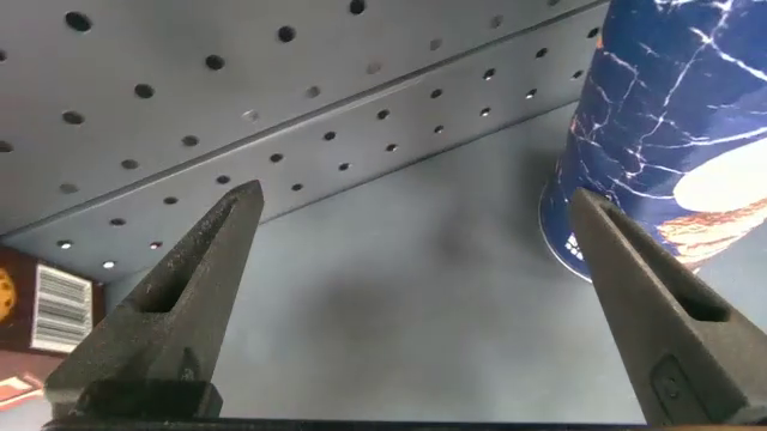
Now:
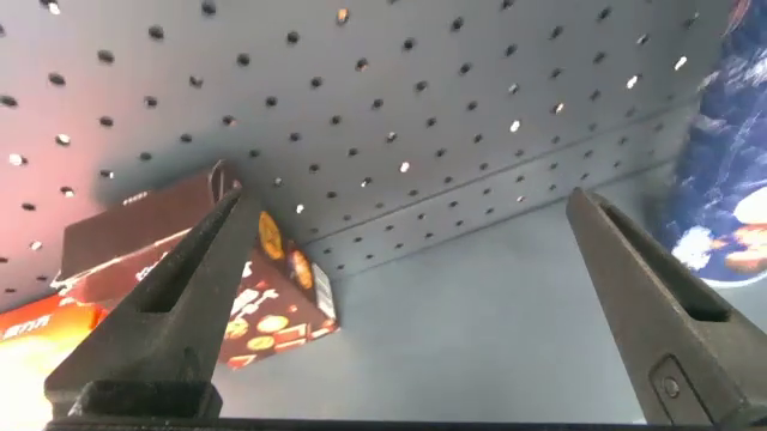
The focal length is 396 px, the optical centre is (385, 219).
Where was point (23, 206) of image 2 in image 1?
out of view
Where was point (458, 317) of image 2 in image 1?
[292, 333]
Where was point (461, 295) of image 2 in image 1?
[301, 295]
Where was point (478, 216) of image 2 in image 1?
[329, 170]
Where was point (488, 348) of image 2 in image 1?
[332, 384]
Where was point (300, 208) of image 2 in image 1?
out of view
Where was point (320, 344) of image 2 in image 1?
hidden
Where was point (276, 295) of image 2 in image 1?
out of view
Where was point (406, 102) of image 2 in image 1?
out of view
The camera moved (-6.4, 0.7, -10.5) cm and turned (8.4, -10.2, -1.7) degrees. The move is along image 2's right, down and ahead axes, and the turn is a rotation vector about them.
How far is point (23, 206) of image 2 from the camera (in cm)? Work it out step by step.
Match in image 1: out of view, so can't triangulate
Depth by eye ≈ 21.3 cm
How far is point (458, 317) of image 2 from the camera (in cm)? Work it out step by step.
Match in image 1: (292, 333)
Lens distortion: small
Without the rotation = (292, 333) rotated by (-8.4, 10.2, 1.7) degrees = (357, 393)
Shift in x = 357 - 458 = -101 px
Pixels from centre = 357 - 385 = -28 px
Depth = (focal length * move right - pixels from centre * move ahead) / shift = (396 * (-6.4) - (-28) * (-10.5)) / (-101) = (-2534.4 - 294) / (-101) = -2828.4 / (-101) = 28.0 cm
